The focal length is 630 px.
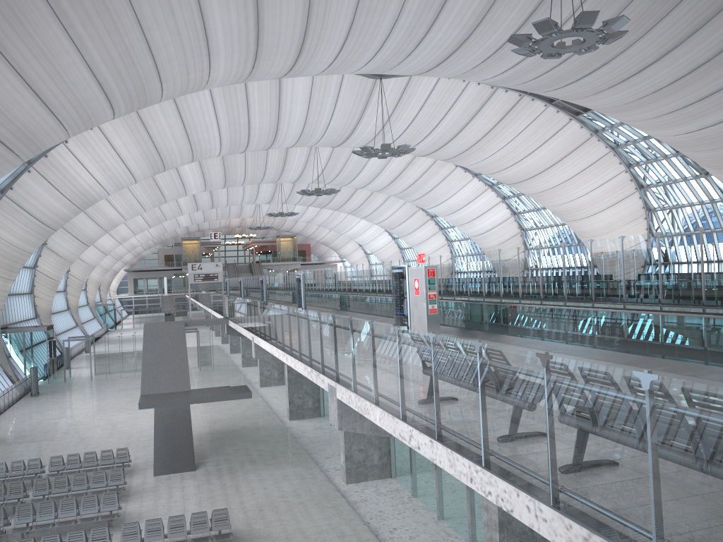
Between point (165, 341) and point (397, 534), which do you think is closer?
point (397, 534)

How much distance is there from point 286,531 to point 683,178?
40.2 metres

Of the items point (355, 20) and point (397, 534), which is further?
point (355, 20)

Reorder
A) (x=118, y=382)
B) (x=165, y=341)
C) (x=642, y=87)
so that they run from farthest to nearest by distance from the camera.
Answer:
(x=118, y=382), (x=642, y=87), (x=165, y=341)

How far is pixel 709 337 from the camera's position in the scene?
28.6ft

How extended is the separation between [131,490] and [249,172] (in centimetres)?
4384

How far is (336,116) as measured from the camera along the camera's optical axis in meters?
43.2

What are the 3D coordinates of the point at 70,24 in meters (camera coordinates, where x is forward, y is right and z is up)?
(20.41, -9.49, 8.04)

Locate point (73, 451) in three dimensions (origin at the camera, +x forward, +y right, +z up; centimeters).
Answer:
(2566, -1182, -739)

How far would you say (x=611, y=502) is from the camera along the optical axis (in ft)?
12.2

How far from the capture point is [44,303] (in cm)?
5730

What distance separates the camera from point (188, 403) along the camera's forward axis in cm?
2041

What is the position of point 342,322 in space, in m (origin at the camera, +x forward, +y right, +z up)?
(9.32, -0.28, -0.77)

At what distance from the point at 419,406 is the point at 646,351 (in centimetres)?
514

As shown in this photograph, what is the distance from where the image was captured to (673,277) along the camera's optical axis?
37.0 feet

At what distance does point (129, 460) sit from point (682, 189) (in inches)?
1635

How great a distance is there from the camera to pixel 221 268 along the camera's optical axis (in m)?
29.0

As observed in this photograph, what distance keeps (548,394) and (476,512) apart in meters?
11.9

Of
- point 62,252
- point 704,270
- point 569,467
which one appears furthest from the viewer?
point 62,252

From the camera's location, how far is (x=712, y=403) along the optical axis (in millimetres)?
2985

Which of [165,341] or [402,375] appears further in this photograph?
[165,341]

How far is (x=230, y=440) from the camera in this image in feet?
86.2

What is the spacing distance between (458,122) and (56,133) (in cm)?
2842
